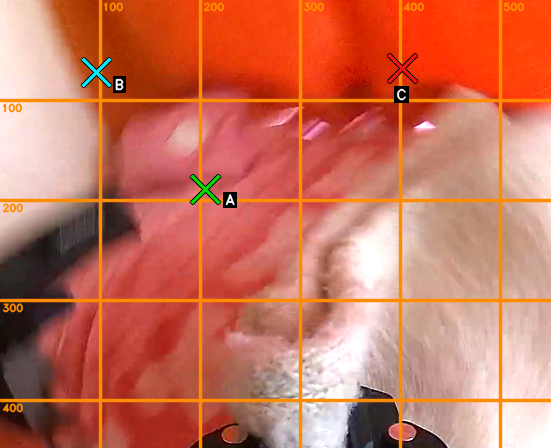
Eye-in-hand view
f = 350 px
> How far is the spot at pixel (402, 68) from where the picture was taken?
0.402 m
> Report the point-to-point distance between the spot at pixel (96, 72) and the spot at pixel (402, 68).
0.515 m
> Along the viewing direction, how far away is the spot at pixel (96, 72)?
0.541 m
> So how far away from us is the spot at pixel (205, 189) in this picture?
0.497 m
